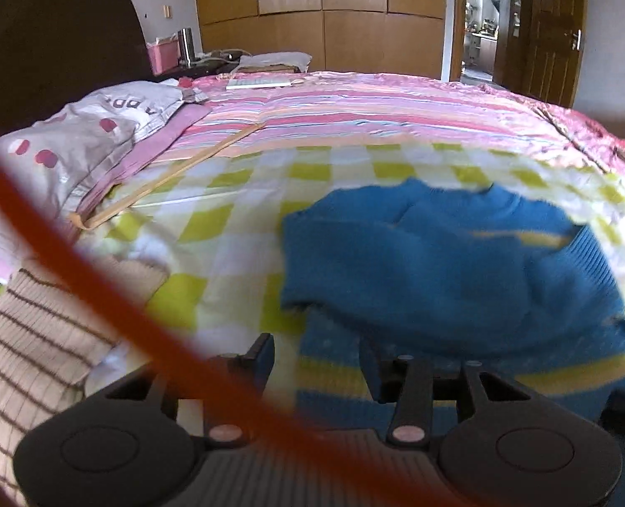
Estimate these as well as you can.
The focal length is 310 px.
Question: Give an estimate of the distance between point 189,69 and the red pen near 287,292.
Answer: I don't see any red pen in this image.

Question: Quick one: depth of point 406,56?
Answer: Approx. 70.5 inches.

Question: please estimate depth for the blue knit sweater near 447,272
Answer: Approx. 8.9 inches.

